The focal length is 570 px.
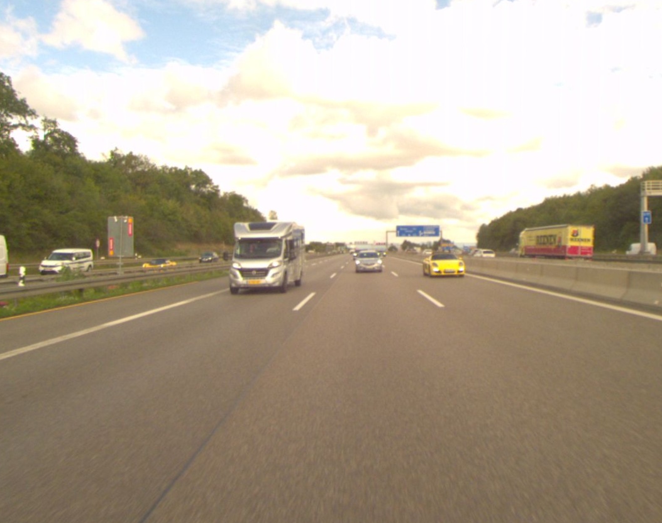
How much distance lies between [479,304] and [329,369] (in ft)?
29.5

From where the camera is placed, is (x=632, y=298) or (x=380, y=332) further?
(x=632, y=298)

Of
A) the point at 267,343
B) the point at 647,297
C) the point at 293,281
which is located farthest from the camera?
the point at 293,281

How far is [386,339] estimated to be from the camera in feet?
34.2

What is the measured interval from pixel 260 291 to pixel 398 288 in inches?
220

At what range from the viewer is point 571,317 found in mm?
12550

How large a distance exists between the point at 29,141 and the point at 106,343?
70.4 m

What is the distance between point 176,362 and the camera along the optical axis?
8837 mm

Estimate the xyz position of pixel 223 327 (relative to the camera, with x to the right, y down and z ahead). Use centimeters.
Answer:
(-232, 145, 1275)

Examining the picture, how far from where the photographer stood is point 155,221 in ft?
253

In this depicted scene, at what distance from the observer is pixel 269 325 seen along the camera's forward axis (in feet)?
41.9

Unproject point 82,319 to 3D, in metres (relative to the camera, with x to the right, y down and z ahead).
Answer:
(-6.39, 1.51, 15.26)

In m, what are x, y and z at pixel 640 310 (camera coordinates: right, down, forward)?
(7.31, 1.17, 13.11)

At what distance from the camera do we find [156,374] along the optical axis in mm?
8076

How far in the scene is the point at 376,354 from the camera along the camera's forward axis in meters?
8.94

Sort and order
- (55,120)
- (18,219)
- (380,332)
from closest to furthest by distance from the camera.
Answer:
(380,332), (18,219), (55,120)

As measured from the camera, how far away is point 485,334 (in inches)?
415

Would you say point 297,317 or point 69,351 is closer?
point 69,351

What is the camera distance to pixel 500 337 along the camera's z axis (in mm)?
10284

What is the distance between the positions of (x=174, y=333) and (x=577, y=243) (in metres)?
46.8

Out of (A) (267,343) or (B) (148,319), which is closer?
(A) (267,343)

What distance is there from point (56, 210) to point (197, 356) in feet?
165

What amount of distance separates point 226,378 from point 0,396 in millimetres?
2664
